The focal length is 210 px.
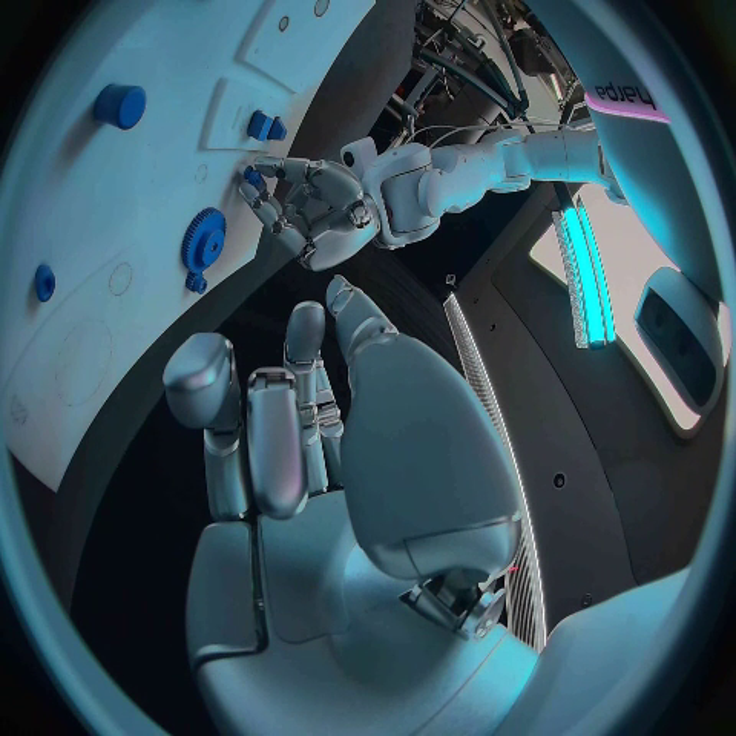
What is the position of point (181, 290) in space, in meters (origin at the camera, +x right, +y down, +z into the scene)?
(-0.211, -0.072, 0.179)

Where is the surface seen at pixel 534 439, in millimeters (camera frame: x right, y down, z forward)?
(1350, 452, 1245)

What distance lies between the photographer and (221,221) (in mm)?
176

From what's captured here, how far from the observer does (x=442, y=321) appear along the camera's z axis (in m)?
2.657

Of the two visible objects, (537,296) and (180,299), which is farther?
(537,296)

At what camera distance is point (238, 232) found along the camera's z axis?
0.240 metres

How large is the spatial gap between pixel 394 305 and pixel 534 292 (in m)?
1.592

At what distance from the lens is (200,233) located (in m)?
0.155

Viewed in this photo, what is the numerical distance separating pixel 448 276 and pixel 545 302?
5.339 feet

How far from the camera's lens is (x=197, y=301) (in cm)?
23.5

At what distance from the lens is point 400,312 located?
1812 millimetres

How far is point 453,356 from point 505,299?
87.1 cm

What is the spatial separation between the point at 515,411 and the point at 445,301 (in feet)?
6.796

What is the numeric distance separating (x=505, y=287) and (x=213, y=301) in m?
2.820

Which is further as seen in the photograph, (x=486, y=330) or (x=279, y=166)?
(x=486, y=330)

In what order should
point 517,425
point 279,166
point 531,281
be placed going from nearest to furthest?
point 279,166 → point 517,425 → point 531,281

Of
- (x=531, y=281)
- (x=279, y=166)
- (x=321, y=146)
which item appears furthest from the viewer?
(x=531, y=281)

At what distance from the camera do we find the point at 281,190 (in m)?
0.290

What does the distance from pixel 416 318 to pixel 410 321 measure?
0.620 feet

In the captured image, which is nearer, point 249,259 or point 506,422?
point 249,259

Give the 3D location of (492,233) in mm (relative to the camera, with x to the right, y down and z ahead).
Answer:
(1998, -1639, 2524)

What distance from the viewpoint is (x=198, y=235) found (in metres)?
0.154

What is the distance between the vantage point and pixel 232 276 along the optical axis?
1.025 ft
